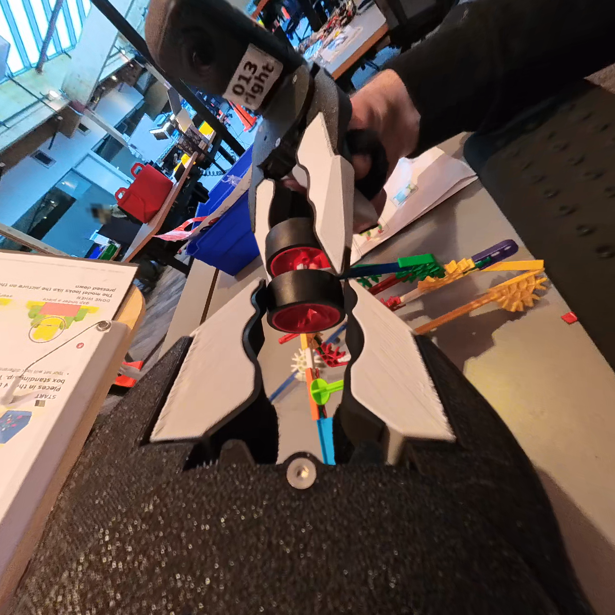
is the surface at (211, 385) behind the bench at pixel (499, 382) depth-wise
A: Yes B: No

B

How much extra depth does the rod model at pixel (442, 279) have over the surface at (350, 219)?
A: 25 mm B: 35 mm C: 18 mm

B

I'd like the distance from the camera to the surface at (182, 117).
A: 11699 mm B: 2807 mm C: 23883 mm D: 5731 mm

B

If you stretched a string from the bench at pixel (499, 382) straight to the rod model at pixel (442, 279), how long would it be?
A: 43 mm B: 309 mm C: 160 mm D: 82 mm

D

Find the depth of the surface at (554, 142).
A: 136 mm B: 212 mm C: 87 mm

B

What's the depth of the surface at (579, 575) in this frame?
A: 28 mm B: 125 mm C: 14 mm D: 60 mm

B

